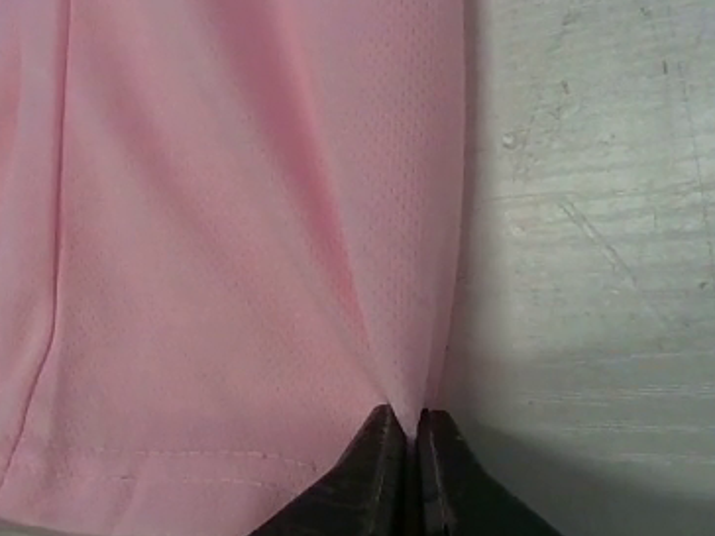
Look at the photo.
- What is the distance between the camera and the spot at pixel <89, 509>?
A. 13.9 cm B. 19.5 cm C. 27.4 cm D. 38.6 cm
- B
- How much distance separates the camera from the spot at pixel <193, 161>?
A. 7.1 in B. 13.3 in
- A
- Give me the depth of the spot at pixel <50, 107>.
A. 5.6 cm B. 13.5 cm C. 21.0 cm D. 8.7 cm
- C
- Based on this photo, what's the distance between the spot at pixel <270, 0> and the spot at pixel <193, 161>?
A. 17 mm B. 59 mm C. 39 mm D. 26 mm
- C
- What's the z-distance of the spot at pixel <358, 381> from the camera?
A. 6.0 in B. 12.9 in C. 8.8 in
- A
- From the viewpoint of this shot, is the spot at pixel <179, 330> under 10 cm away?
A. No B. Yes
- A
